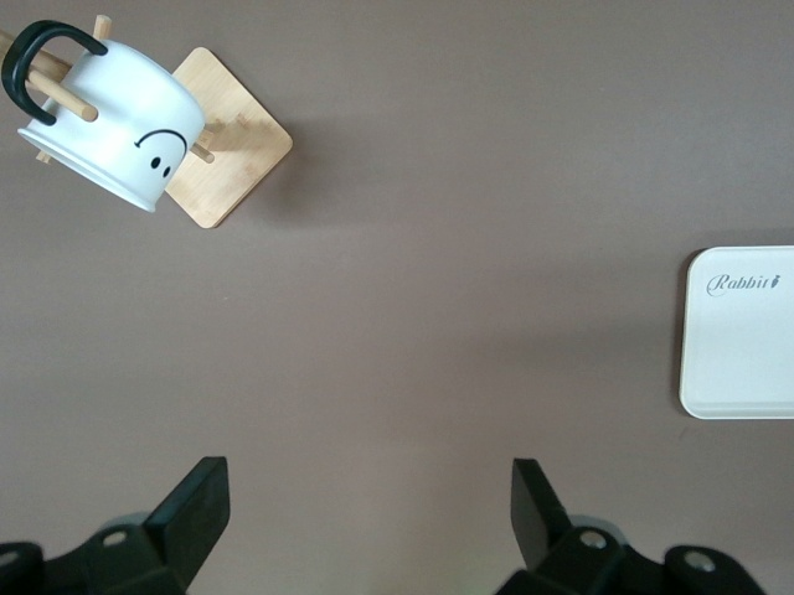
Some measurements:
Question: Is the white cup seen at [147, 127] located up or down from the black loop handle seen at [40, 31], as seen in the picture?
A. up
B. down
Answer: B

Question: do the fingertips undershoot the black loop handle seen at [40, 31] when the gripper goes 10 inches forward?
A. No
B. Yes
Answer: A

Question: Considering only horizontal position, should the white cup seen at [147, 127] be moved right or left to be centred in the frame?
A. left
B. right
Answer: B

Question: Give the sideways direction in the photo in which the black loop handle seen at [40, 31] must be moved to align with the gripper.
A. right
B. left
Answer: A

